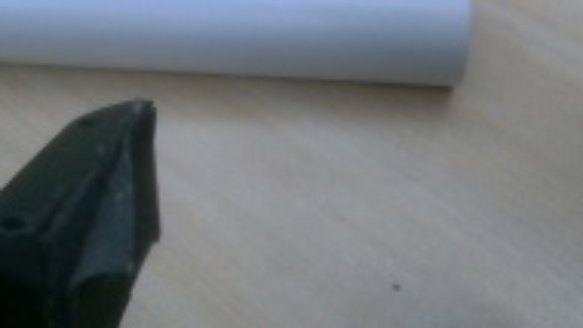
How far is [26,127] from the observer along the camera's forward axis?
17.0cm

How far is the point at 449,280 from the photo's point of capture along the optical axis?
0.14 meters

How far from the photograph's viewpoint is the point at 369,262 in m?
0.14

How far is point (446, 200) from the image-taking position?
0.15 metres

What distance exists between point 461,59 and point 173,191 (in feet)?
0.24

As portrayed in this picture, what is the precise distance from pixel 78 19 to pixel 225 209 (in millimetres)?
58

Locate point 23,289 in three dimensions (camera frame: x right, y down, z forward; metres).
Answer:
(-0.026, 0.012, 0.068)

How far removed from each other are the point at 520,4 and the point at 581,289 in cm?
7.3

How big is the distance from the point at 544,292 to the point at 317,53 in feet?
0.23

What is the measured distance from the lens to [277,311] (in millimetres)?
143

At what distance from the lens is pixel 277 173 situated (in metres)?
0.16

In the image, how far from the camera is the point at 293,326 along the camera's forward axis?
141mm

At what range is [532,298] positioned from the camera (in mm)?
137

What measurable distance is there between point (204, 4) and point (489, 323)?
0.309 feet

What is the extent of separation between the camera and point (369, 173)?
0.15 metres

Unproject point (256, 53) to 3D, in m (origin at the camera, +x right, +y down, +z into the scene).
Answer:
(-0.008, -0.026, 0.158)

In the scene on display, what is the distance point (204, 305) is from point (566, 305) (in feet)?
0.24

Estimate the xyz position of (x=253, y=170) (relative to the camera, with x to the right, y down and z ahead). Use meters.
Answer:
(-0.009, 0.001, 0.157)
